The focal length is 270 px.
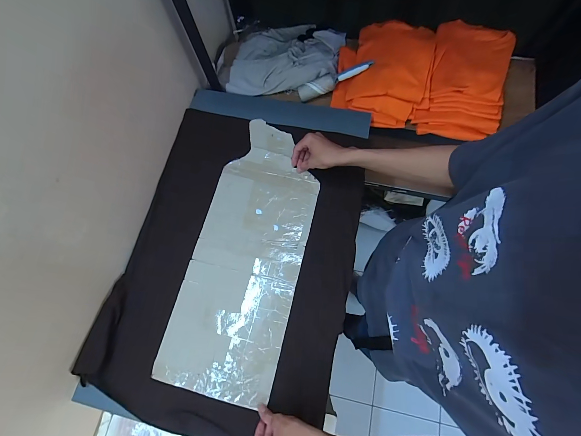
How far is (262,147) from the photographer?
71.8cm

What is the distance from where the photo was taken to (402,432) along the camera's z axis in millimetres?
1270

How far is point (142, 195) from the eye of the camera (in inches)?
29.46

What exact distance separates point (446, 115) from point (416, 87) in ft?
0.366

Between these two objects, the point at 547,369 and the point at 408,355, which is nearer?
the point at 547,369

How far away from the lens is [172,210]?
2.579 feet

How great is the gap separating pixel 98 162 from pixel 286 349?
666mm

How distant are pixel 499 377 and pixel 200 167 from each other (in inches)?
29.28

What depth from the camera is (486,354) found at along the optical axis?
0.263m

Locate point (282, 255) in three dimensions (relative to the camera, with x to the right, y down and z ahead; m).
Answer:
(-0.018, 0.087, 0.630)

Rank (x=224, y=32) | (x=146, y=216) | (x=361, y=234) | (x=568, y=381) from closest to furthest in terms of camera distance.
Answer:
(x=568, y=381), (x=146, y=216), (x=224, y=32), (x=361, y=234)

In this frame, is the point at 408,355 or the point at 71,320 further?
the point at 71,320

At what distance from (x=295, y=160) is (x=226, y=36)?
0.597 metres

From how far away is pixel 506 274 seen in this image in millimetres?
265

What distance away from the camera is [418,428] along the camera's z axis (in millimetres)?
1282

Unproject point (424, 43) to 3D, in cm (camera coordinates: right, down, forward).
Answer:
(37.1, -48.4, 75.4)

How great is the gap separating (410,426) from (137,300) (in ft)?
4.491

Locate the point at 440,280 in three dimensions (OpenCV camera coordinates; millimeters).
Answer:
(210, 88, 379)

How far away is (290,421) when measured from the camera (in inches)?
17.85

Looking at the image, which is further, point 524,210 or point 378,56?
point 378,56

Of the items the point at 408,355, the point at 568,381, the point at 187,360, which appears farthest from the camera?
the point at 187,360

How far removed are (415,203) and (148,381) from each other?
139.3 centimetres

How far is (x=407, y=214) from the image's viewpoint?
1479 mm
